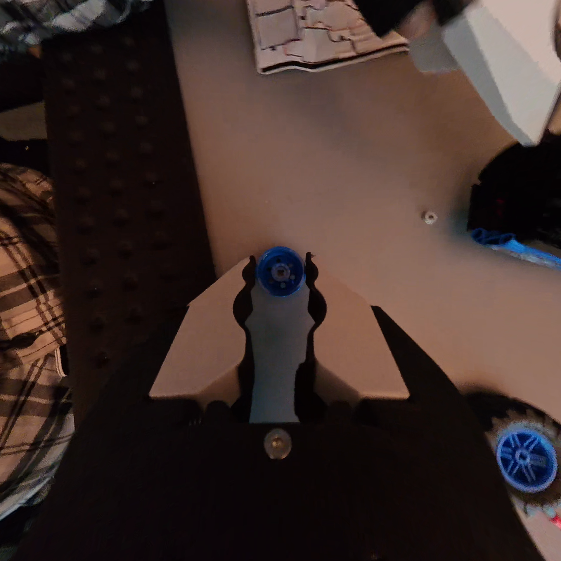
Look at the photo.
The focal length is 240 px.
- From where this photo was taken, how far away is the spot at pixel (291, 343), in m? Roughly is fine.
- 0.16 m.
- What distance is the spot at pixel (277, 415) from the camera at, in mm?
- 154 mm.
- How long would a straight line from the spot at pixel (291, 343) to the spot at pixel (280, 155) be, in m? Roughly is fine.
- 0.14 m.
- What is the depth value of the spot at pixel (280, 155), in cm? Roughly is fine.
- 18 cm.
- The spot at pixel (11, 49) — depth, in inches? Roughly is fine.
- 7 in.
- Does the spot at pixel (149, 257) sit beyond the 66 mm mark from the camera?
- Yep.
